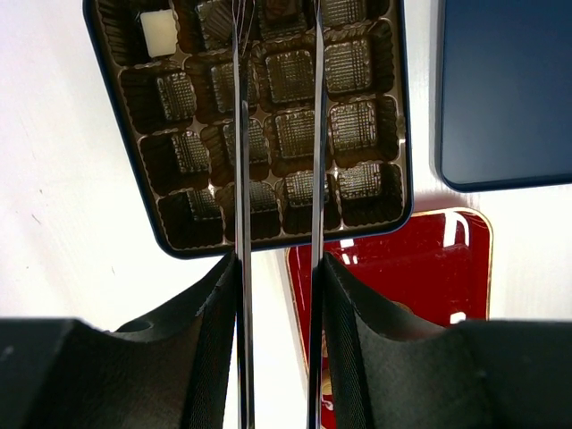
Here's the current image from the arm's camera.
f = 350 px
[request] If the centre marker had to be moved to sit on the red tray at (430,265), should the marker go left or right?
[reply] right
[request] In a selfie-style mirrored version of this photo, is the red tray at (430,265) on the left side?
[reply] yes
